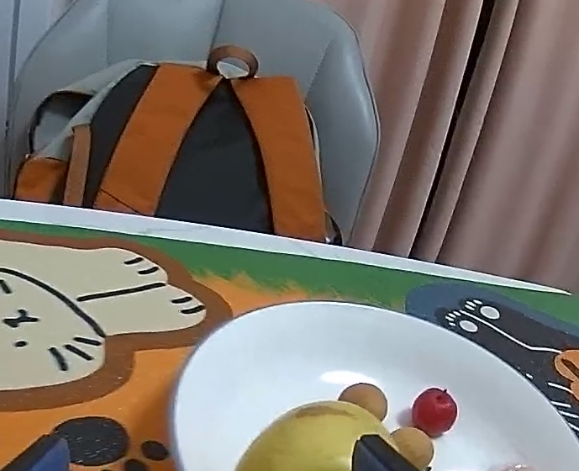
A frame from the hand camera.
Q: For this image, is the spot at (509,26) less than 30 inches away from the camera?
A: no
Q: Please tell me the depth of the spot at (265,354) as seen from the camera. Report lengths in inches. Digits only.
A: 12.2
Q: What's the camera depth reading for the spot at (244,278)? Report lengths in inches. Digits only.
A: 17.1
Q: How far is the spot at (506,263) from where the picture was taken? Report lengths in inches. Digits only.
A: 74.4
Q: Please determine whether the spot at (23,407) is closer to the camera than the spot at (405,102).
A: yes
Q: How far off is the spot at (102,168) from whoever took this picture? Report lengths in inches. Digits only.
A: 26.1
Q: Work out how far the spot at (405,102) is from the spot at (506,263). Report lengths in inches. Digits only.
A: 25.7
